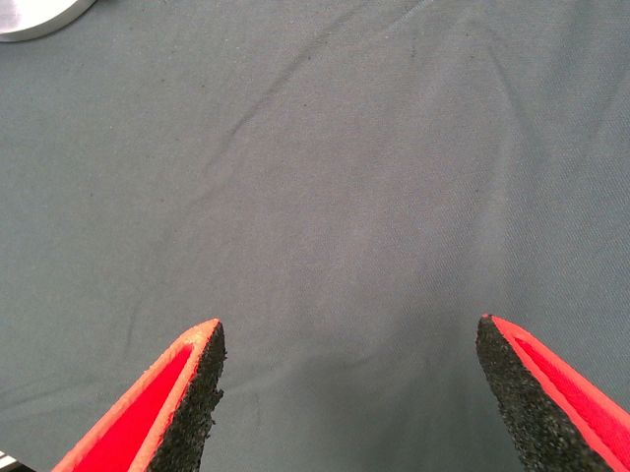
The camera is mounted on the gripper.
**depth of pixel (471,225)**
176 mm.

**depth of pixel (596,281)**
172 mm.

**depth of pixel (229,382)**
186 mm.

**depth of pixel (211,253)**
186 mm.

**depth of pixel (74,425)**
192 mm.

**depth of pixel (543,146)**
174 mm.

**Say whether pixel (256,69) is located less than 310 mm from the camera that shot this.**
Yes.

